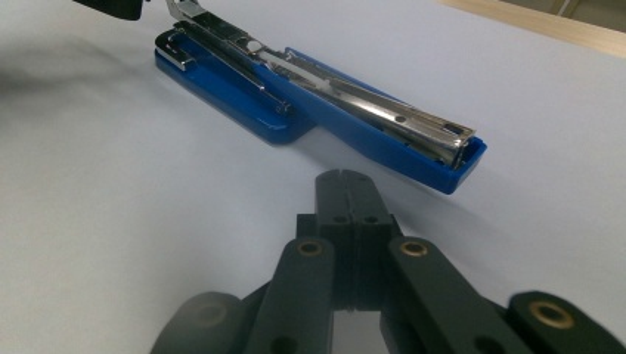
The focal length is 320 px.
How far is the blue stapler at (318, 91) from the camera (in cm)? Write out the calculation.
Real span ≈ 4.0 cm
Edges: (297, 137), (330, 66)
Span in the image = √((330 - 297)² + (137 - 66)²) = 78 px
Distance = focal length · real span / span in the image = 320 · 4.0 / 78 = 16.4 cm
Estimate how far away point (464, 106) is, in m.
0.190
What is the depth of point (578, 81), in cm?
20.4
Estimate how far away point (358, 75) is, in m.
0.211
